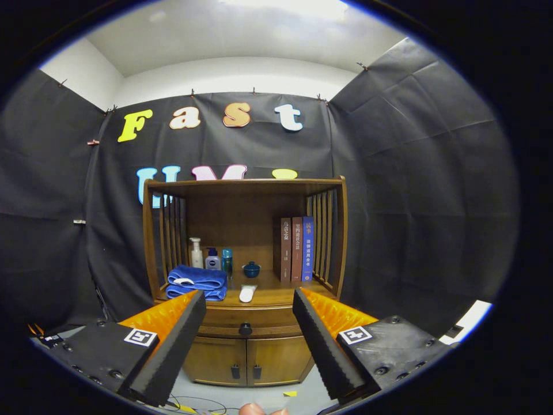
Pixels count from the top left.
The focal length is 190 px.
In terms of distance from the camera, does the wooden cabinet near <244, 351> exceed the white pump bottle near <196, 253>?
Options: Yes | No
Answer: No
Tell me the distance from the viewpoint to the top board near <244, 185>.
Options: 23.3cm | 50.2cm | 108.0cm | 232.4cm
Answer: 50.2cm
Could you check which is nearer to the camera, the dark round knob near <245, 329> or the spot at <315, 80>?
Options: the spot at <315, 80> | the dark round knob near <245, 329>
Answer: the dark round knob near <245, 329>
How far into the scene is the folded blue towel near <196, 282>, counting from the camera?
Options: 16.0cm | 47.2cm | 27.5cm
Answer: 47.2cm
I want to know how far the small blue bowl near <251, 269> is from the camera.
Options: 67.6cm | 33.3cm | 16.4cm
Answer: 67.6cm
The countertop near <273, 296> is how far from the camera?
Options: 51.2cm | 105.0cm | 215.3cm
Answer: 51.2cm
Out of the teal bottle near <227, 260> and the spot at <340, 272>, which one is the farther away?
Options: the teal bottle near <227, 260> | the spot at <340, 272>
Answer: the teal bottle near <227, 260>
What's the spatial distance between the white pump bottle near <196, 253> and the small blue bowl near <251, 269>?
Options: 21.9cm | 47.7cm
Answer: 21.9cm
